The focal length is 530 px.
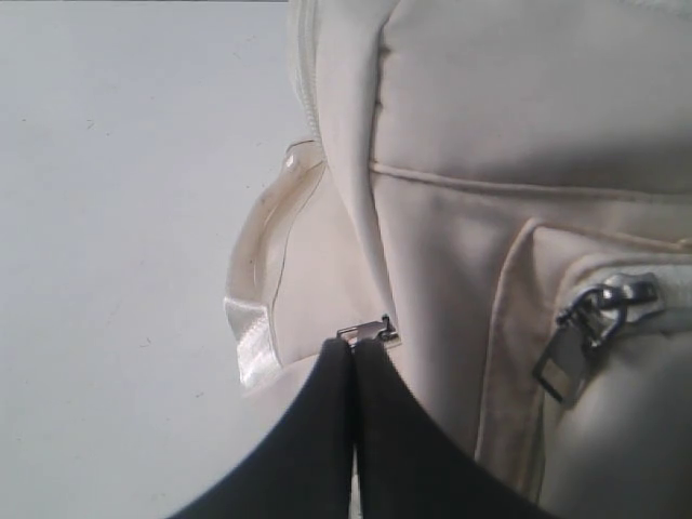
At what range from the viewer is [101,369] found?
0.923 ft

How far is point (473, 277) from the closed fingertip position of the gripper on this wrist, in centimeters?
3.7

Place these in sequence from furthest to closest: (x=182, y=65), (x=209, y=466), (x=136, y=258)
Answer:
(x=182, y=65) → (x=136, y=258) → (x=209, y=466)

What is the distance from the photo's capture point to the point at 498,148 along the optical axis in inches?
4.62

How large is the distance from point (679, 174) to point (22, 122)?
51.0 cm

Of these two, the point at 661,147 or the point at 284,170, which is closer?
the point at 661,147

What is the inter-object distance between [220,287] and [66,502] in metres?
0.129

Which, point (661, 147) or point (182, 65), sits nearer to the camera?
point (661, 147)

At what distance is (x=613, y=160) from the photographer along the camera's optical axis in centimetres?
11.4

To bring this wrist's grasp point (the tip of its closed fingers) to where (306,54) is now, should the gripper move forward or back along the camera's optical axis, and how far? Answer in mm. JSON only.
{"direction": "forward", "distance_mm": 38}

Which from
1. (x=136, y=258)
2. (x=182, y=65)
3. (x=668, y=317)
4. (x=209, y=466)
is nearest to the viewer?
(x=668, y=317)

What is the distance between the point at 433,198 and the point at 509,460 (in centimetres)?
7.1

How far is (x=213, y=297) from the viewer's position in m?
0.313

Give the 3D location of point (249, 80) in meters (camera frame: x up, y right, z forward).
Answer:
(0.150, -0.092, 0.517)

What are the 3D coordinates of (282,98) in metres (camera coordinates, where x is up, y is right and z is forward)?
(0.126, -0.056, 0.490)

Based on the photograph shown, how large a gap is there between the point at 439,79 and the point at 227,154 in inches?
12.92

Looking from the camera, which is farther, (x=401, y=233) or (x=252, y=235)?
(x=252, y=235)

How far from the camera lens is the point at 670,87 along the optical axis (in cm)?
10.9

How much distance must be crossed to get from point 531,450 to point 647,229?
6.2 centimetres

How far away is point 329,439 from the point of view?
3.03 inches

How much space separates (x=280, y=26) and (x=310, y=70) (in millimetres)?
503

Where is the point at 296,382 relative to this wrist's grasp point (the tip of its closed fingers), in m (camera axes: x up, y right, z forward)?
(-0.031, -0.022, 0.108)

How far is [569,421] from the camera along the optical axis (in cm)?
11.9

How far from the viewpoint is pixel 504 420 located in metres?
0.137

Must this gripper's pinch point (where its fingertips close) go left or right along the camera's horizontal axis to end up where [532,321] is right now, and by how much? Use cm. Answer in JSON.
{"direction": "right", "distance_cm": 4.3}

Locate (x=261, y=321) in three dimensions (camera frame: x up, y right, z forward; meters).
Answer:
(-0.041, -0.039, 0.253)

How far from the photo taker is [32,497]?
23.8 centimetres
